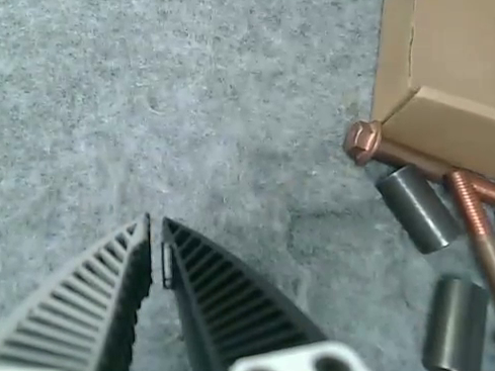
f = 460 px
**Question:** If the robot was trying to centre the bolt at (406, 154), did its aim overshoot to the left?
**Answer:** yes

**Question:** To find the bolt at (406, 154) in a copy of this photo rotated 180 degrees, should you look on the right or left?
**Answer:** left

